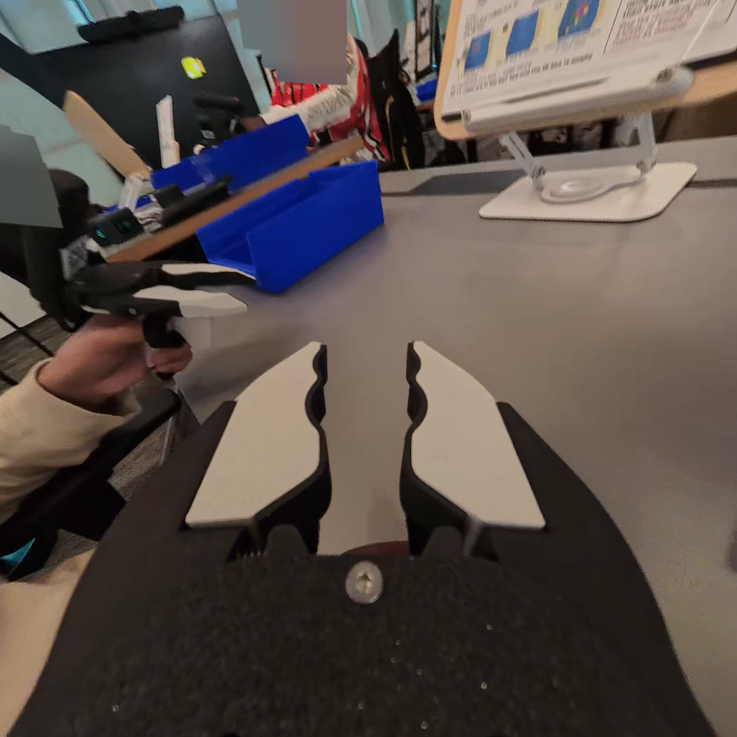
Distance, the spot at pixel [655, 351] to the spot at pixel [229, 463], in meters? It comes to 0.286m.
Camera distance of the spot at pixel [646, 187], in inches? Roughly 15.4in.
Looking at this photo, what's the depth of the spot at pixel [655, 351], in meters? Looks like 0.224m.
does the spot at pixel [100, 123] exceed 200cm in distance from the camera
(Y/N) N
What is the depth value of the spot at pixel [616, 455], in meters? Approximately 0.182m.
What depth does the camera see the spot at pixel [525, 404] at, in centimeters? 22.5cm, roughly.
